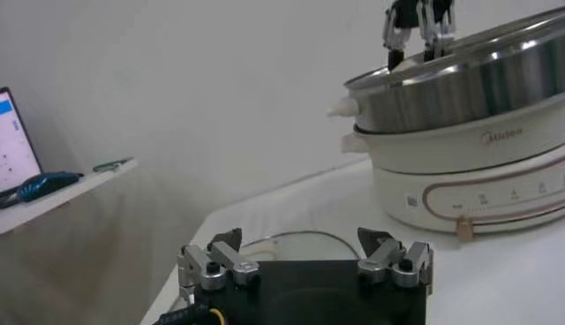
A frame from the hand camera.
**Question:** Which one is more distant from the lens: the steamer at [468, 89] or the point at [30, 138]? Tell me briefly.
**Answer:** Probably the point at [30, 138].

**Question:** the point at [44, 253] vs the point at [214, 74], which is further away
Answer in a sentence.
**Answer:** The point at [44, 253] sits farther back.

**Question:** Work out how far the steamer at [468, 89] is from the point at [54, 151]. Tell me briefly.
**Answer:** Close to 37.6 inches.

**Question:** What margin of depth does the point at [294, 144] have over the point at [498, 302]? Answer in a sentence.
**Answer:** The point at [294, 144] sits 19.4 inches further back.

**Question:** How much distance separates the camera from the point at [54, 151]? Tell me briefly.
**Answer:** 30.9 inches, roughly.

**Question:** How far away from the viewer does the point at [17, 28] sit? Tell me briefly.
**Answer:** Close to 27.7 inches.

